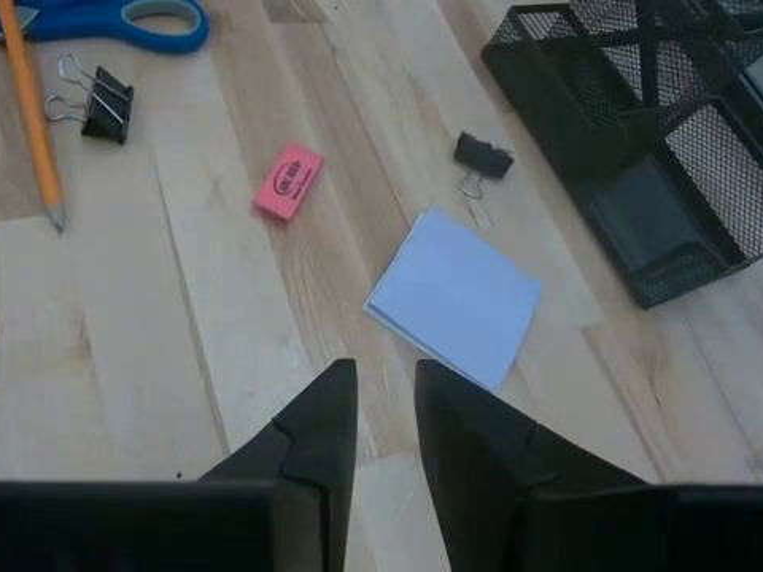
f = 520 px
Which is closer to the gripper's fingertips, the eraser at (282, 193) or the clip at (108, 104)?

eraser

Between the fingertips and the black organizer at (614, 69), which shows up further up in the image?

the black organizer at (614, 69)

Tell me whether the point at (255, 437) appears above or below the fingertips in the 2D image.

below

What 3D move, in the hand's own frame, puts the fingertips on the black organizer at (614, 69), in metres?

0.17 right, 0.07 up, 0.27 forward

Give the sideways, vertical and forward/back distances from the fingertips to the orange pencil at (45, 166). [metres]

0.14 left, 0.02 up, 0.14 forward

